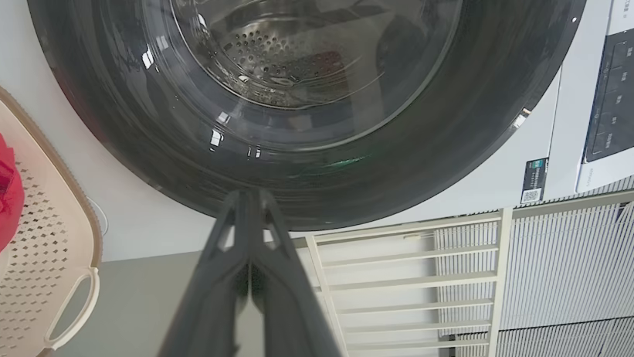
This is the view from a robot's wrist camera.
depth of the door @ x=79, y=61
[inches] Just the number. 12.9
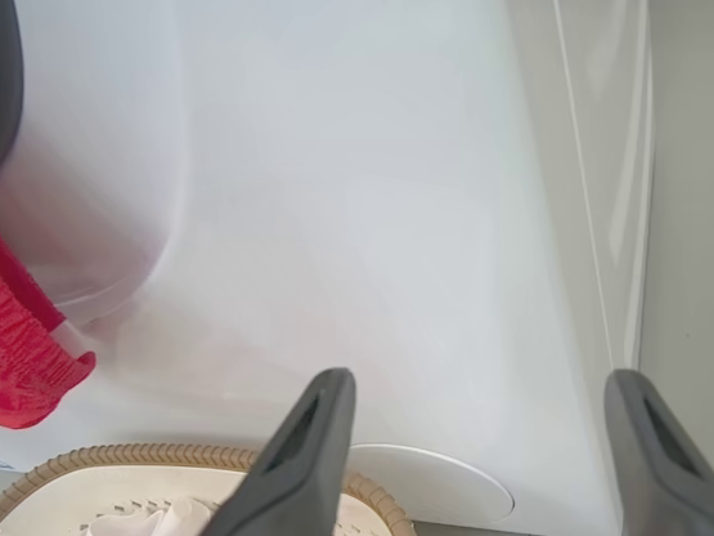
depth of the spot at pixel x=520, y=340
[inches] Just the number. 9.0
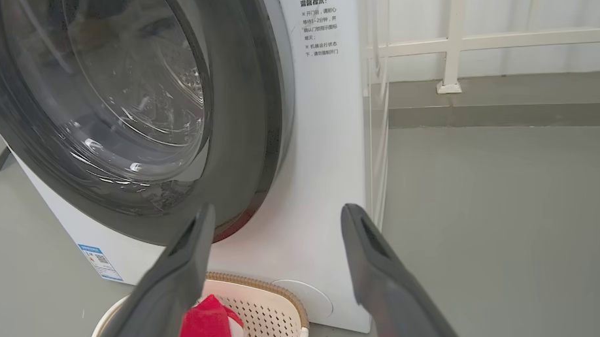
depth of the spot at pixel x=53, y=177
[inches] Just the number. 17.8
